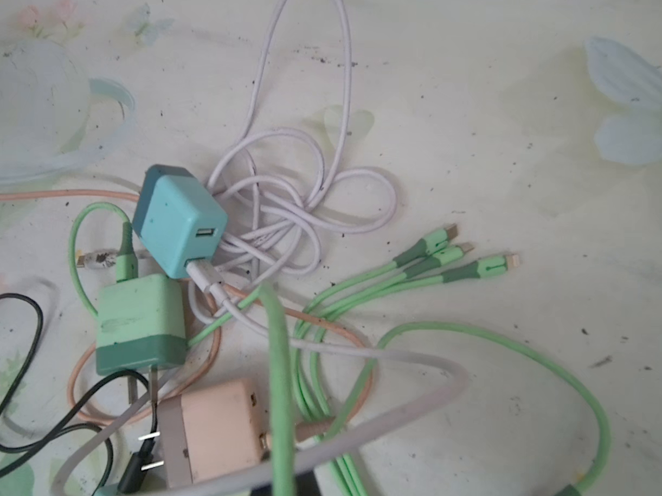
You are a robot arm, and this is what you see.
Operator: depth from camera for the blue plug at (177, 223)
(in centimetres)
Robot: 18.4 centimetres
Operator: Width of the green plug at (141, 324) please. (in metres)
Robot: 0.045 metres
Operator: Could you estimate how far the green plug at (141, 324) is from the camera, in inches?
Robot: 7.4 inches
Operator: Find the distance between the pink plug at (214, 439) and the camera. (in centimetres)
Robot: 16.8 centimetres
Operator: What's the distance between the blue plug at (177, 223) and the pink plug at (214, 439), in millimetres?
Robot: 99 millimetres
